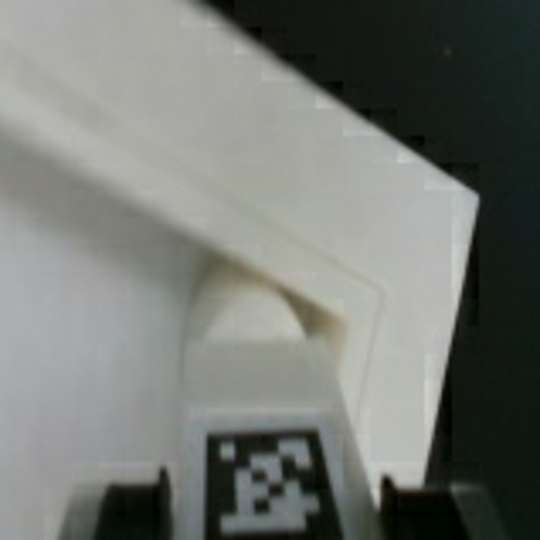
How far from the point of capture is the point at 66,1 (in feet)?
0.358

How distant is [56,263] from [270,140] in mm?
61

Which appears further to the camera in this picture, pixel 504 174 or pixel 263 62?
pixel 504 174

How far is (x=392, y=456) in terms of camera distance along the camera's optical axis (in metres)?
0.138

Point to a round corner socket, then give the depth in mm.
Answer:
(259, 314), 127 mm

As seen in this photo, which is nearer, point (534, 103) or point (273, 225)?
point (273, 225)

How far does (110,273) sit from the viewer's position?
14.3 centimetres

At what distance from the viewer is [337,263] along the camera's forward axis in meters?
0.129

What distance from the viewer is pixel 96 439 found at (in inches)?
5.79

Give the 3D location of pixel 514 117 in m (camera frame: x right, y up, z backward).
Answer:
(0.074, 0.026, -0.168)

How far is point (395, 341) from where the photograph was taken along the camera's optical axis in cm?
13.5

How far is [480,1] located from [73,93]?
4.63 inches

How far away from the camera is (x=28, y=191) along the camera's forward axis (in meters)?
0.136

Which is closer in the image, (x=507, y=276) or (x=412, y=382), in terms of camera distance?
(x=412, y=382)

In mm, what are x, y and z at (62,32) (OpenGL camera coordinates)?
(-43, 28, -110)

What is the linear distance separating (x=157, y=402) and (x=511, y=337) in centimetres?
11.1

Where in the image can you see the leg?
(270, 470)

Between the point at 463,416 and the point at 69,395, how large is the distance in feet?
0.394

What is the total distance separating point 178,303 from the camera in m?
0.147
